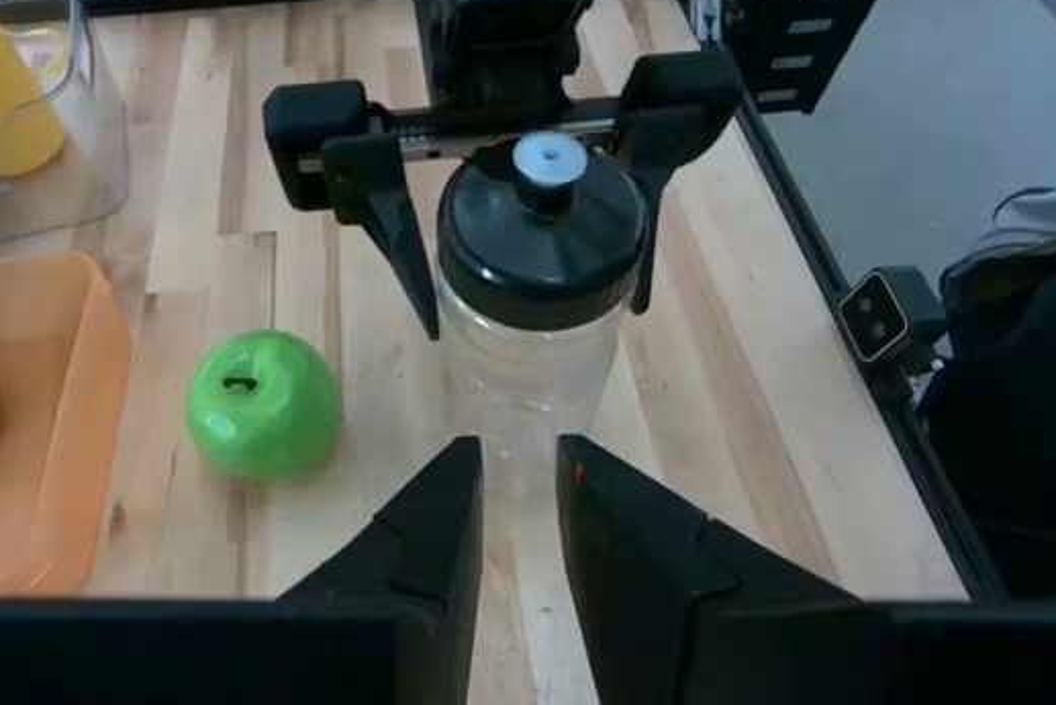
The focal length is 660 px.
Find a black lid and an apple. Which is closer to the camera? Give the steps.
Black lid: at (544, 207), depth ≈ 20.2 cm
Apple: at (262, 391), depth ≈ 32.9 cm
Comparison: 20.2 < 32.9
Answer: black lid
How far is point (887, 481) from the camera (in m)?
0.370
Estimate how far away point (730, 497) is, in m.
0.367
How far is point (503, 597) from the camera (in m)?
0.341
